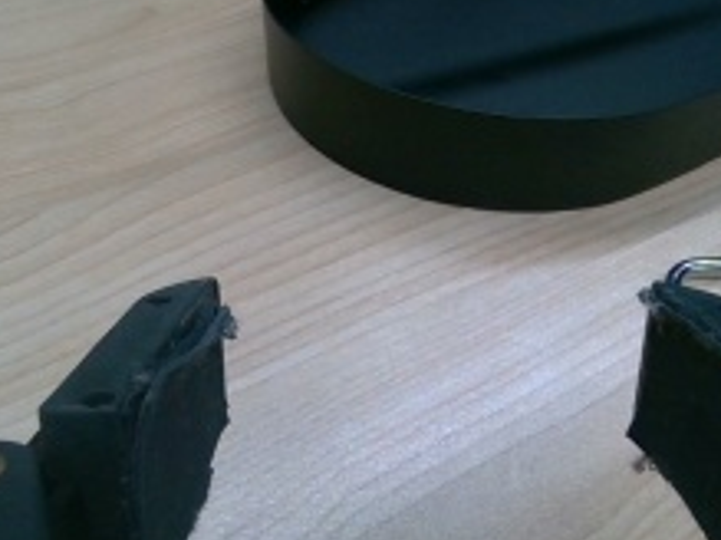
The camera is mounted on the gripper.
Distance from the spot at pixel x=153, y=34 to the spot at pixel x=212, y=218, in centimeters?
10.0

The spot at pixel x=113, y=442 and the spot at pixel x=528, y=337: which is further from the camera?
spot at pixel x=528, y=337

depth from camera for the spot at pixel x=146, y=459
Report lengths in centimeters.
7.1

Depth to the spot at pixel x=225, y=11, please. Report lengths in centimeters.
26.7

